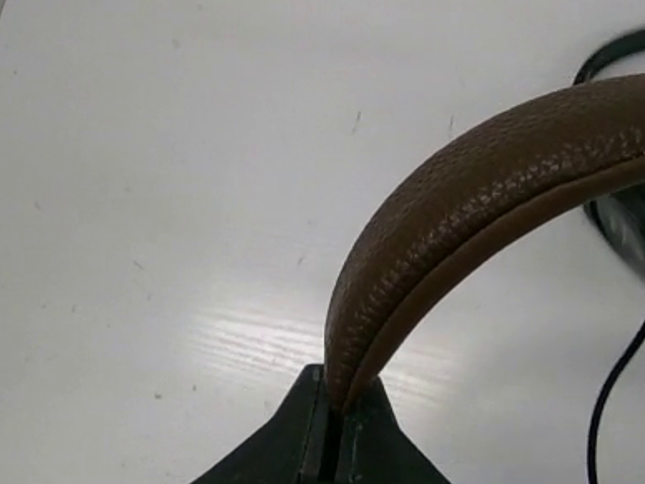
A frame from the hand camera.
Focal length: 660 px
Which is farther from the spot the photo was taken from, the point at (386,255) or the point at (261,313)?
=> The point at (261,313)
At what distance from the camera does the point at (140,278) appear?
=> 0.46 meters
Where along the depth axis is the point at (462,326), counting from the camera?
=> 0.40 meters
Is distance camera to the point at (295,333) smaller than 0.18 meters?
=> No
